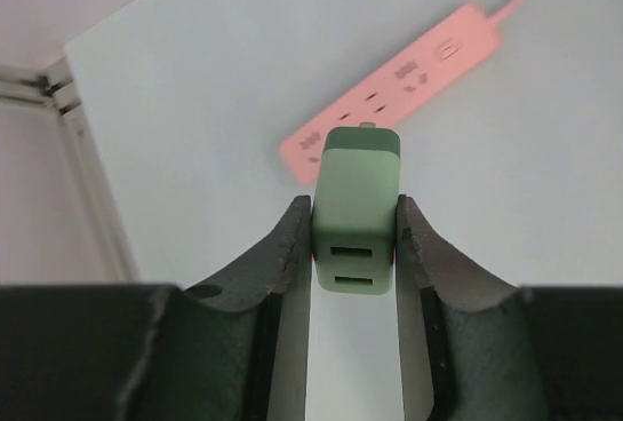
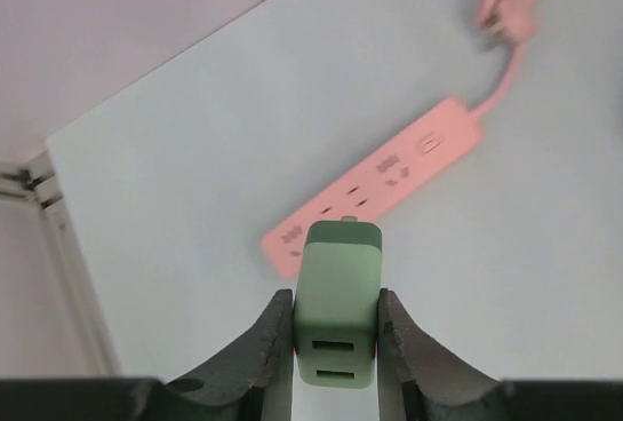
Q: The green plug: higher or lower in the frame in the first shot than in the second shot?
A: higher
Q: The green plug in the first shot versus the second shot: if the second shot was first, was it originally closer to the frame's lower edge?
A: yes
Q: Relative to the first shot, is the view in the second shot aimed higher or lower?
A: higher
